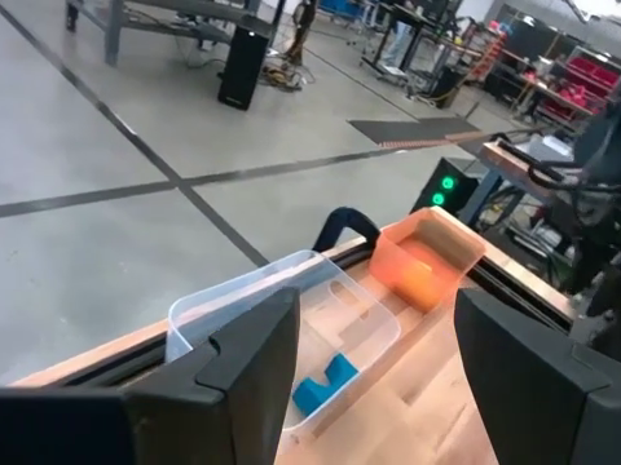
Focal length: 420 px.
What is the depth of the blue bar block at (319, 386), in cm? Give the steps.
True size ~ 6.3 cm
Endpoints: (297, 405), (348, 363)
Size in the image = sqrt((348 - 297)**2 + (405 - 363)**2) = 66 px
Depth = focal length * true size / size in the image = 420 * 6.3 / 66 = 40.1 cm
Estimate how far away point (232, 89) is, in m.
3.271
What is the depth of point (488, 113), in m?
5.683
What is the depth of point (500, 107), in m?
5.606
